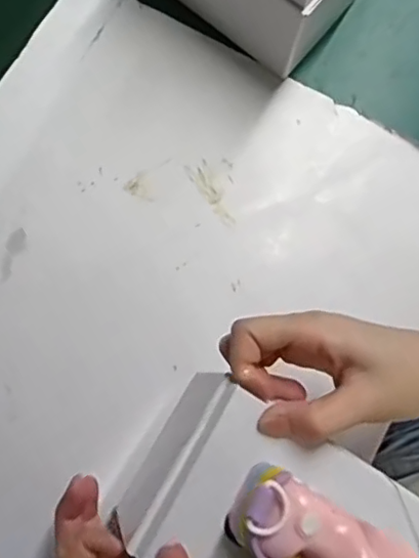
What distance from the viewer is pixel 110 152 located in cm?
41.5

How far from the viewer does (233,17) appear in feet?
1.389

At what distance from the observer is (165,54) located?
0.426 m

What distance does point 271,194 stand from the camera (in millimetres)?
416

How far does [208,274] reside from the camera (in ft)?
1.327

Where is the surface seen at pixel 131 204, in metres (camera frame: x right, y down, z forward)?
(-0.055, -0.053, 0.411)

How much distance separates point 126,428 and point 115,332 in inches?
2.42

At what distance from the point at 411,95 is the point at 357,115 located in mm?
47

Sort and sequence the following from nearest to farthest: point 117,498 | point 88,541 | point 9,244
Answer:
1. point 88,541
2. point 117,498
3. point 9,244

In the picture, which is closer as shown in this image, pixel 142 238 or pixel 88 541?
pixel 88 541

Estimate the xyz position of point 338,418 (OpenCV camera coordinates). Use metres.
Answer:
(0.058, 0.062, 0.279)

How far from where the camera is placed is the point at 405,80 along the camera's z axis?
43.4 cm

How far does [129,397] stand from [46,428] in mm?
55

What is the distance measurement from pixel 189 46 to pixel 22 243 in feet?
0.620

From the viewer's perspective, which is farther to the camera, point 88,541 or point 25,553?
point 25,553

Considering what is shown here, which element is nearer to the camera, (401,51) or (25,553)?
(25,553)

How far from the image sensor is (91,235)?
16.10 inches

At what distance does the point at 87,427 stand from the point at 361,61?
0.323 m

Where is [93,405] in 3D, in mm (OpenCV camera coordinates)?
(-75, 81, 391)

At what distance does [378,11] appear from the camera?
1.446ft

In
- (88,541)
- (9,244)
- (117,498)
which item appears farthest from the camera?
(9,244)

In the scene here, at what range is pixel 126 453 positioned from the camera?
1.250 feet

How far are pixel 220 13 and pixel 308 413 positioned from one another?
0.298 m
